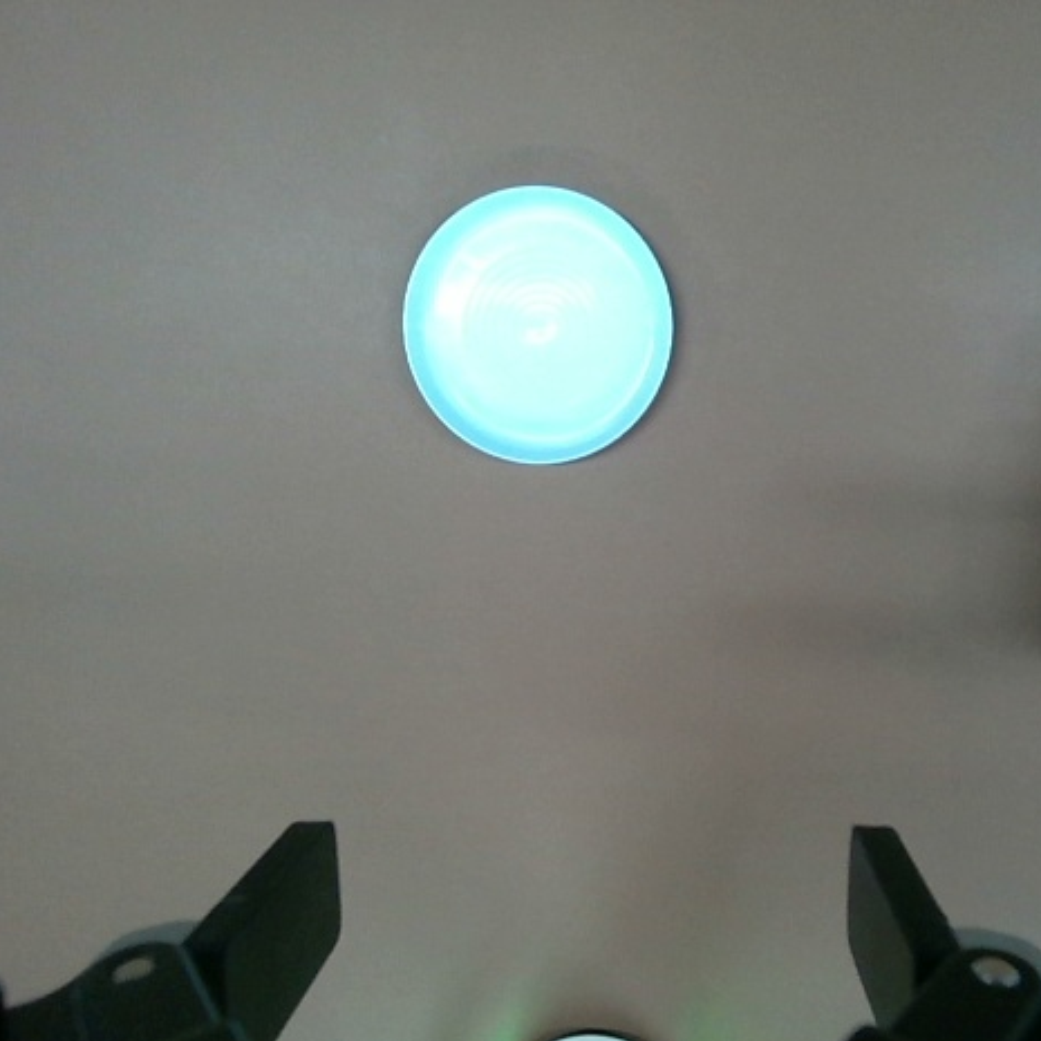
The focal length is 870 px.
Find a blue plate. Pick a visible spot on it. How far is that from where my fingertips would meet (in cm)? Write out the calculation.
Where the fingertips would meet: pixel (592, 875), depth ~ 16.4 cm
Blue plate: pixel (538, 323), depth ~ 59.6 cm
Ahead = object depth - fingertip depth = 59.6 - 16.4 = 43.2 cm
Right of the fingertips ~ -6.4 cm
Down from the fingertips ~ -21.6 cm
Total distance = sqrt(ahead**2 + right**2 + down**2) = sqrt(43.2**2 + (-6.4)**2 + (-21.6)**2) = 48.7 cm
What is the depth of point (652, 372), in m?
0.59
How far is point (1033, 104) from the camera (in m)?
0.56
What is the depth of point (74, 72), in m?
0.58
